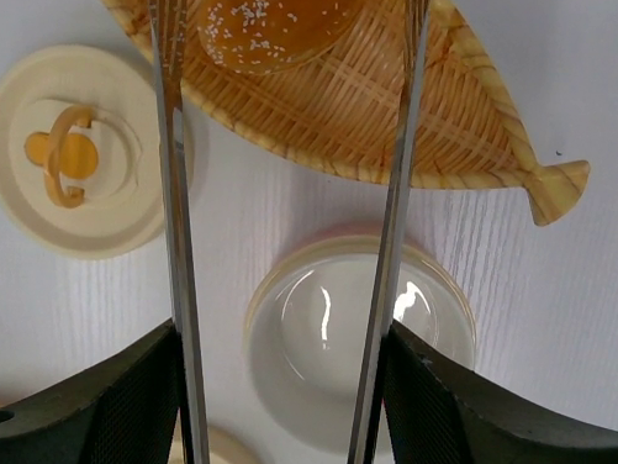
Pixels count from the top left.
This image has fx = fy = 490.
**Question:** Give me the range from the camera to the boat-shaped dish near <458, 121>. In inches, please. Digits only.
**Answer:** 9.3

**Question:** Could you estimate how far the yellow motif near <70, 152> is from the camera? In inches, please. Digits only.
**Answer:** 10.1

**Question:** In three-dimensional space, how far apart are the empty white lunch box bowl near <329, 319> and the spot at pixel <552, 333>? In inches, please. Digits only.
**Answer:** 4.9

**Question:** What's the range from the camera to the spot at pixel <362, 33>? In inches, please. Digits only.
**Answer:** 9.6

